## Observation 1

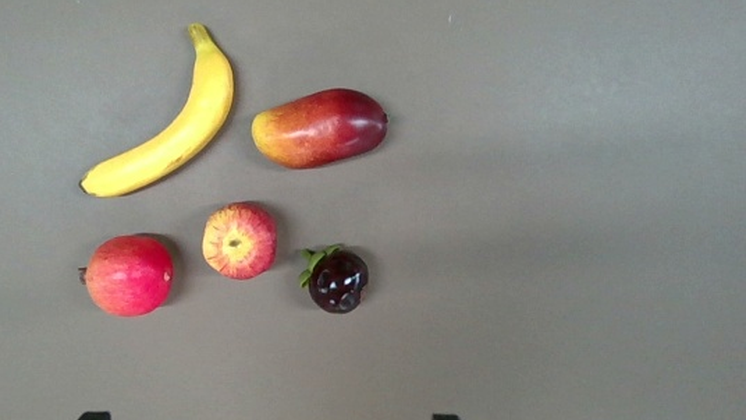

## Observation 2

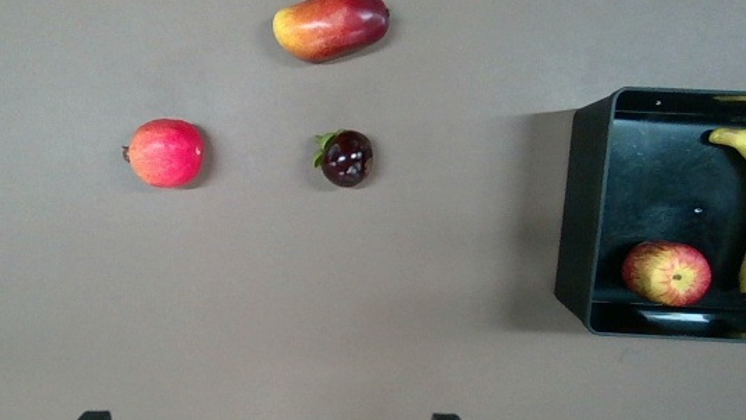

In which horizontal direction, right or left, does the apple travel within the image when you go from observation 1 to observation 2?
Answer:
right
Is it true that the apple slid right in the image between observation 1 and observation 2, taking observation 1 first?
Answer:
yes
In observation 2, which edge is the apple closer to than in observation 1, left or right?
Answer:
right
